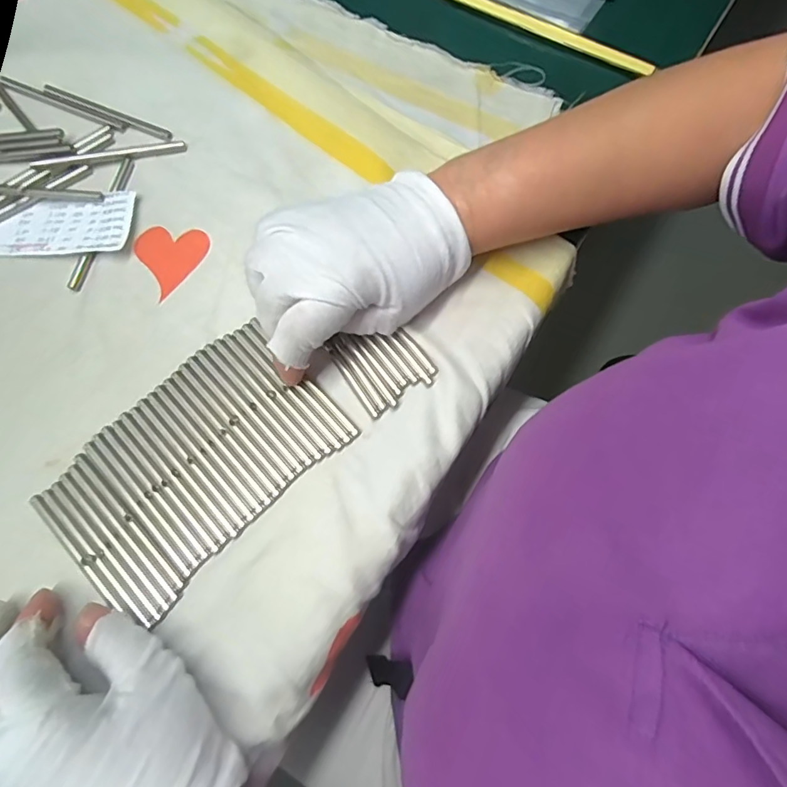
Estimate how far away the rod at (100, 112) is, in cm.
32.7
